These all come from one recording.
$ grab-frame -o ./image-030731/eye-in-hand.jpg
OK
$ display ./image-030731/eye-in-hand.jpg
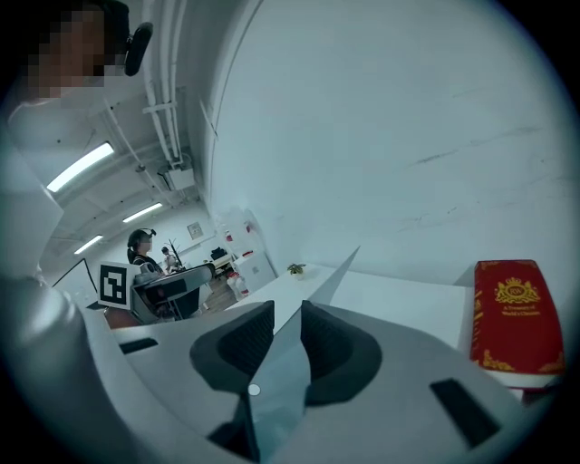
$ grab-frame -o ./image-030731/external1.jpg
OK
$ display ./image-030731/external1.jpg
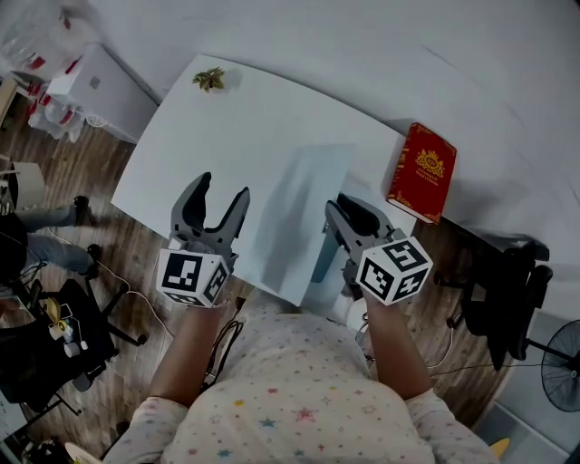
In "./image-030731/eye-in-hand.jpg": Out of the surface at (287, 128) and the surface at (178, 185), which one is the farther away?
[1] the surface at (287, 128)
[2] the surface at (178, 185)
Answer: 2
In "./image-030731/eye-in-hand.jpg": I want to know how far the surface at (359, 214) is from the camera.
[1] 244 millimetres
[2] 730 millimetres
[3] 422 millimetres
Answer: 3
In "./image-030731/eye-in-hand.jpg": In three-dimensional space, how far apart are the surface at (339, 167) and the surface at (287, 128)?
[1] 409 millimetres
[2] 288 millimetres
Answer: 2
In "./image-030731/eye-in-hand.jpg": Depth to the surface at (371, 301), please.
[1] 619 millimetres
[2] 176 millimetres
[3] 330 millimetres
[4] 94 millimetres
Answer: 3
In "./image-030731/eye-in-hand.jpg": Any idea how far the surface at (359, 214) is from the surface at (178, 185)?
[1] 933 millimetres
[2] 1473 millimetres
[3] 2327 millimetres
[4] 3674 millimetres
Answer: 4
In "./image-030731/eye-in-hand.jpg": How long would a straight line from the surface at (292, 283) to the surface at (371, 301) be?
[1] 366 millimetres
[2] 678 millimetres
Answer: 1
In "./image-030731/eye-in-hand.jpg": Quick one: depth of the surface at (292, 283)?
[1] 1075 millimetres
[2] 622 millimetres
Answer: 2
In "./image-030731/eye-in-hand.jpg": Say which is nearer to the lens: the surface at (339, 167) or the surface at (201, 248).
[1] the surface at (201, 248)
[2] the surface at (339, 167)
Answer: 2
